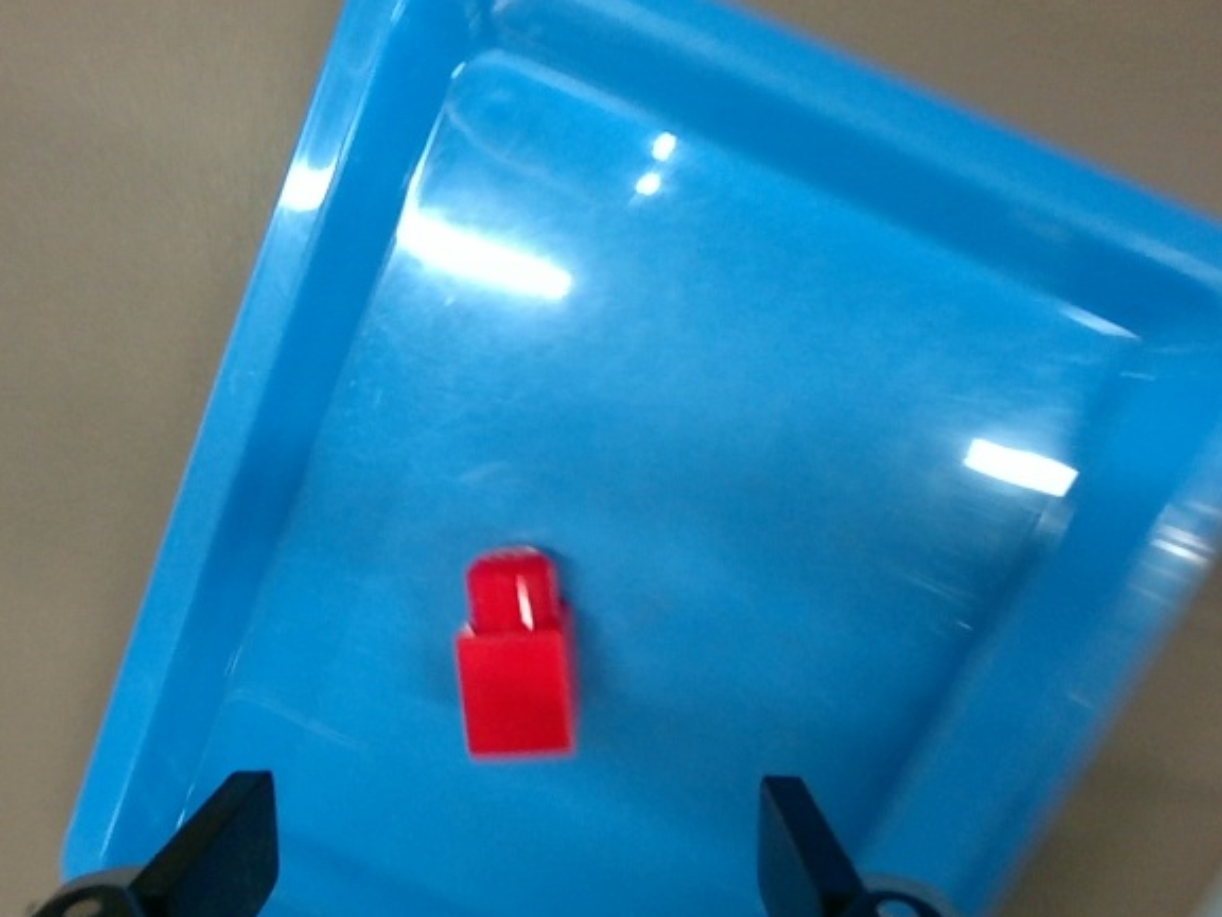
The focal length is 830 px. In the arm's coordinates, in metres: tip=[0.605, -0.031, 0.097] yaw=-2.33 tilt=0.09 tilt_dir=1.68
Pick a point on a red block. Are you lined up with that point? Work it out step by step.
Red block: at (516, 637)
Where the gripper would land: (545, 700)
Offset right in the picture ≈ -0.008 m
Offset up in the picture ≈ 0.019 m
Picture right, in the arm's axes = (cos(yaw), sin(yaw)) = (cos(-2.33), sin(-2.33)) = (-0.688, -0.725)
Picture up, in the arm's axes = (-sin(yaw), cos(yaw)) = (0.725, -0.688)
Move = offset right × picture right + offset up × picture up = -0.008 × (-0.688, -0.725) + 0.019 × (0.725, -0.688) = (0.019, -0.007) m
New position = tip + move = (0.605, -0.031) + (0.019, -0.007) = (0.624, -0.038) m
Length of the move = √(0.019² + (-0.007)²) = 0.02025 m
Lined up (within 0.02 m)? 0.02025 ≥ 0.02, so no
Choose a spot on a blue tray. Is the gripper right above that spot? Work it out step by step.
Blue tray: at (847, 387)
Where the gripper would land: (545, 700)
Offset right in the picture ≈ 0.088 m
Offset up in the picture ≈ 0.085 m
Picture right, in the arm's axes = (cos(yaw), sin(yaw)) = (cos(-2.33), sin(-2.33)) = (-0.688, -0.725)
Picture up, in the arm's axes = (-sin(yaw), cos(yaw)) = (0.725, -0.688)
Move = offset right × picture right + offset up × picture up = 0.088 × (-0.688, -0.725) + 0.085 × (0.725, -0.688) = (0.001, -0.122) m
New position = tip + move = (0.605, -0.031) + (0.001, -0.122) = (0.606, -0.153) m
Length of the move = √(0.001² + (-0.122)²) = 0.122 m
Lined up (within 0.02 m)? 0.122 ≥ 0.02, so no
